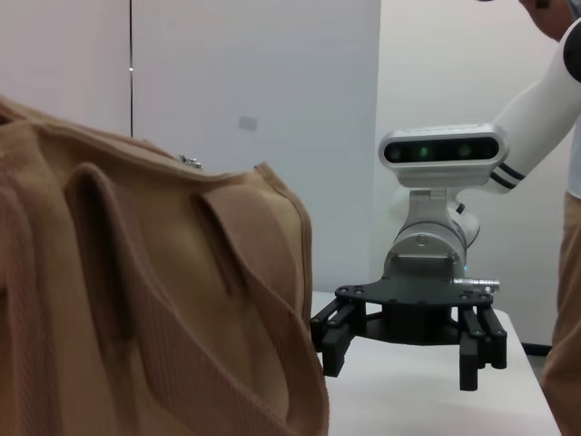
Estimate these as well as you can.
Operator: Which is nearer to the camera, would you say: point column 533, row 189 or point column 320, row 141?
Robot: point column 320, row 141
Operator: How far is point column 429, row 78 from where the picture was taken (mm)? Number only.
Robot: 1996
Operator: does point column 536, row 197 sit closer to the lens than point column 283, row 176 does
Robot: No
Operator: Does point column 310, row 210 sit beyond the 400 mm mark from the camera?
Robot: Yes
Operator: Say how far point column 283, row 176 is from point column 566, row 323. I need it in mm. Number only.
Robot: 577
Operator: What's the camera depth reading for point column 566, row 323 (mm)? Number only.
Robot: 996
